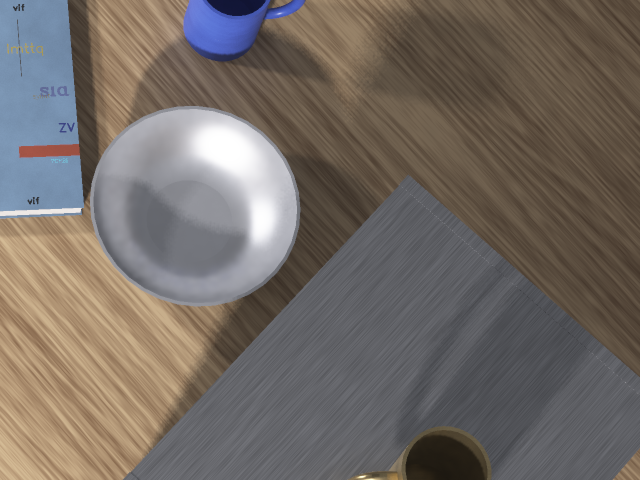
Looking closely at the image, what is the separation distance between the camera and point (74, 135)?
2.644 metres

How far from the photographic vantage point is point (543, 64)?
2763 mm

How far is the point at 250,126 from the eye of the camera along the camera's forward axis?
2.645m

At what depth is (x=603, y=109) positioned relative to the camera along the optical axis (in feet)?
9.051

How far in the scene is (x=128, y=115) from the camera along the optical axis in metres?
2.680

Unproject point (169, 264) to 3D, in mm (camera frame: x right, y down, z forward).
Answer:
(-132, 22, 2638)

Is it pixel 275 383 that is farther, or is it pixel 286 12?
pixel 286 12

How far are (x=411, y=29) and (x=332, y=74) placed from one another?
0.088 m

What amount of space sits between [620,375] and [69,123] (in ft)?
1.870

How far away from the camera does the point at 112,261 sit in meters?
2.585

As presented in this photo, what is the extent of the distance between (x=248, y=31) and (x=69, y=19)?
0.169m

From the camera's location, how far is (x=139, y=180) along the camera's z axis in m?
2.653

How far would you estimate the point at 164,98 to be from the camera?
269.1cm

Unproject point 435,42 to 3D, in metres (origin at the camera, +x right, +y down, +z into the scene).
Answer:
(0.106, -0.181, 2.752)

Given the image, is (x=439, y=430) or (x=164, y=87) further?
(x=164, y=87)

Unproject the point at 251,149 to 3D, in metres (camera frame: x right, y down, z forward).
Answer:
(-0.061, -0.080, 2.658)

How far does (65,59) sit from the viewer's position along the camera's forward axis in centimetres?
266.5

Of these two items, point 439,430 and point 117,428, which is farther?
point 117,428

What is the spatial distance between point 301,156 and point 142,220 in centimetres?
15.9

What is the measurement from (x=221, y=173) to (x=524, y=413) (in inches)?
17.41
